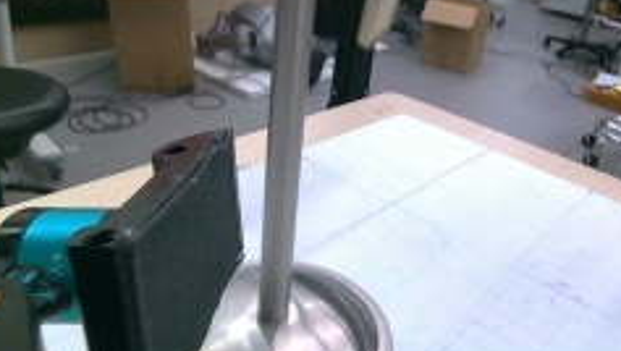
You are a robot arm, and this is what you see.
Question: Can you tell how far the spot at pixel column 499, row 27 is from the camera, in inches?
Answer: 160 in

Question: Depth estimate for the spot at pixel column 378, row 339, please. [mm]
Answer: 365 mm

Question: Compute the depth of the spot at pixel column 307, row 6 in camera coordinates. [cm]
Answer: 27 cm

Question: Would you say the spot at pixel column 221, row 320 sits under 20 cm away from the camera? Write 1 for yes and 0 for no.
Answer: 0

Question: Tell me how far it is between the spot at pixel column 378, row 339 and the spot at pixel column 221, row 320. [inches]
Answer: 4 in

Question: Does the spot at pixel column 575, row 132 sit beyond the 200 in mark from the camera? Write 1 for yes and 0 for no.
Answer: 0

